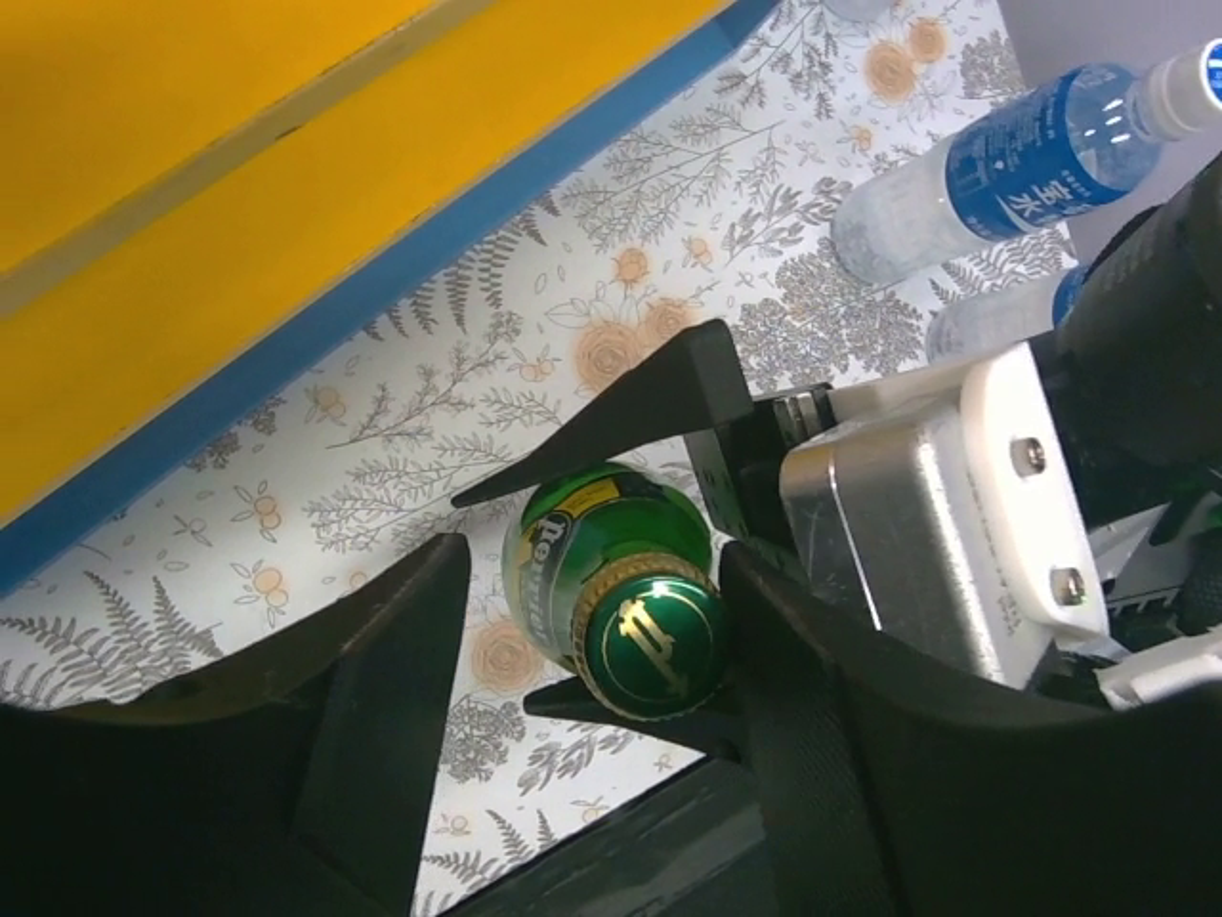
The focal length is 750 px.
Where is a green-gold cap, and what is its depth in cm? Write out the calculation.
Pixel: (652, 625)
Opposite edges: (651, 554), (651, 719)
Apparent size = 719 - 554 = 165 px
Actual size ≈ 2.7 cm
Depth = focal length * actual size / apparent size = 750 * 2.7 / 165 = 12.3 cm
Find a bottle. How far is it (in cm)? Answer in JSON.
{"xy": [1062, 151], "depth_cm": 32.4}
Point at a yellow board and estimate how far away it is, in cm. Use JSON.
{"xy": [100, 354], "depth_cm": 21.9}
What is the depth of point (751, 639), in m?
0.120
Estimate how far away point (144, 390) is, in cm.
22.3
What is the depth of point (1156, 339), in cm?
14.3
